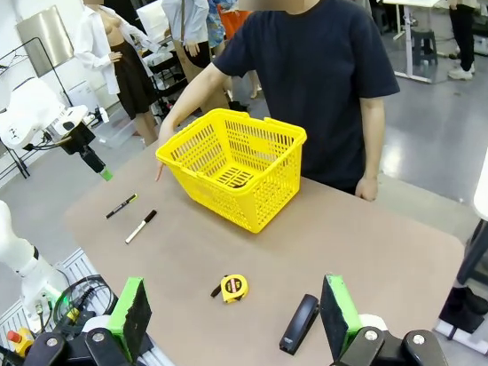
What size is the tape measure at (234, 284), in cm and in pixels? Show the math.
Actual size ≈ 6.9 cm
Edges: (223, 300), (242, 275)
Size in pixels = √((242 − 223)² + (300 − 275)²) = 31 px
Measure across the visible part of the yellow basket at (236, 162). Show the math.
Actual size ≈ 36.8 cm
Edges: (184, 129), (297, 191)
Size in pixels = √((297 − 184)² + (191 − 129)²) = 129 px
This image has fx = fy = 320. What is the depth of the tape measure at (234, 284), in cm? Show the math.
Distance from the camera = focal length × actual size ÷ size in pixels = 320 × 6.9 ÷ 31 = 71.2 cm
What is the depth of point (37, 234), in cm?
262.6
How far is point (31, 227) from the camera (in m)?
2.730
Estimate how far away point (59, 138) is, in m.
0.708
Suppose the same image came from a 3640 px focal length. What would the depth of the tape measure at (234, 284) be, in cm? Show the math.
Distance from the camera = focal length × actual size ÷ size in pixels = 3640 × 6.9 ÷ 31 = 810.2 cm
